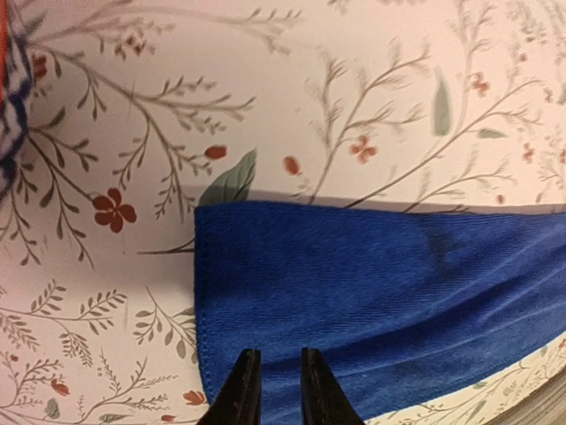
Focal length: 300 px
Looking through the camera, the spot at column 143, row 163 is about 11.0 cm away.
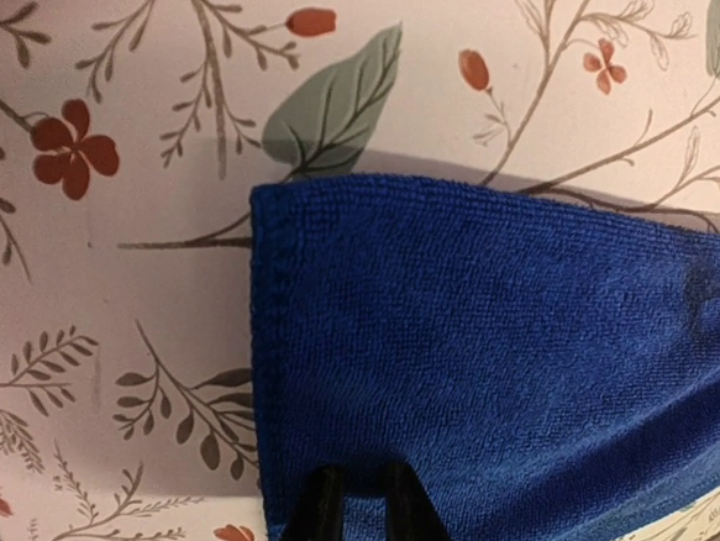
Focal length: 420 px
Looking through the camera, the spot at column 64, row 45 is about 5.6 cm away.
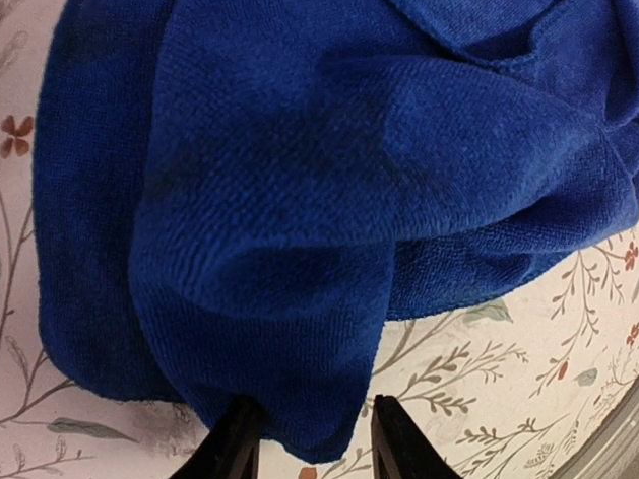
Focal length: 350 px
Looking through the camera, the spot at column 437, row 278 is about 9.6 cm away.
